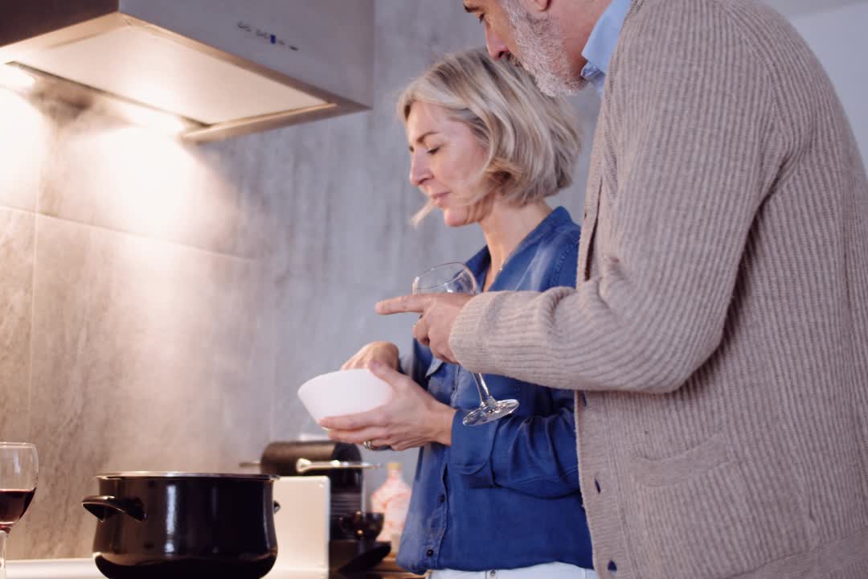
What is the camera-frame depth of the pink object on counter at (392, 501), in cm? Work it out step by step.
Edge pixels: (399, 462), (379, 541)
Actual size parallel to the image plane ≈ 18.3 cm
Size in pixels = √((399 − 379)² + (541 − 462)²) = 81 px
Focal length ≈ 990 px
Depth = focal length × actual size ÷ size in pixels = 990 × 18.3 ÷ 81 = 223.7 cm
